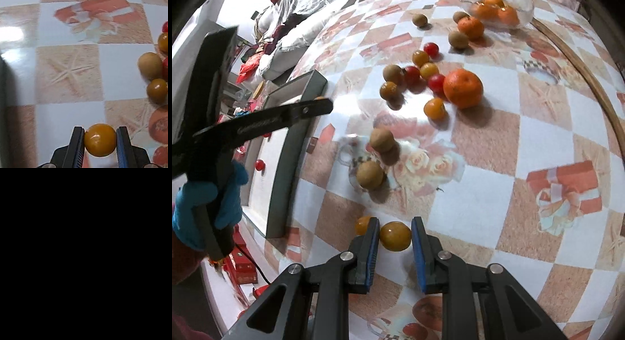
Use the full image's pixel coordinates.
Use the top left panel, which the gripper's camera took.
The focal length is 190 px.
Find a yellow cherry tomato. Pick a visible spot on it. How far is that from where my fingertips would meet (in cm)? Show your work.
Where the fingertips would meet: pixel (100, 133), depth: about 13.1 cm
Yellow cherry tomato: pixel (100, 140), depth: about 11.2 cm
Forward = object depth - fingertip depth = 11.2 - 13.1 = -1.9 cm
Right of the fingertips: about 0.0 cm
Down from the fingertips: about -0.1 cm
Total distance = sqrt(forward^2 + right^2 + down^2) = sqrt((-1.9)^2 + 0.0^2 + (-0.1)^2) = 1.9 cm
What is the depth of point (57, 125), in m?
0.17
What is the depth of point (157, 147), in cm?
17.3
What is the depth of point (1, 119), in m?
0.15
